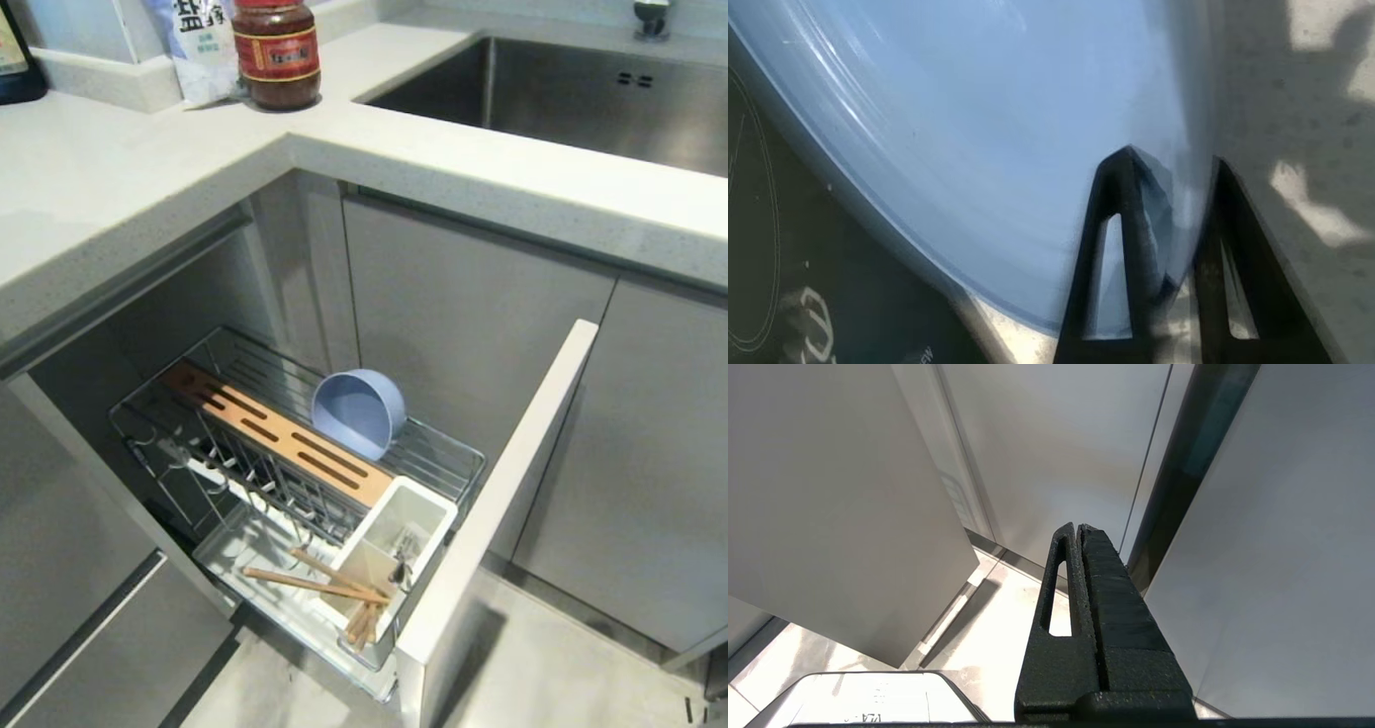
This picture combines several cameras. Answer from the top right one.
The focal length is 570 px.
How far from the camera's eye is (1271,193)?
0.13 metres

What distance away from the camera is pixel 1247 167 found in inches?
5.09

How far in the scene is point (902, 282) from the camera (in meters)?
0.24

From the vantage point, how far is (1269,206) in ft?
0.41

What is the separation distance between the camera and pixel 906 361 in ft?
0.79

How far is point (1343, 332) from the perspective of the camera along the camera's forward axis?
0.388 feet

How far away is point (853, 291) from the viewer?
26.3 centimetres

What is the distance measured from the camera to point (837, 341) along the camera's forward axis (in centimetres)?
27.7
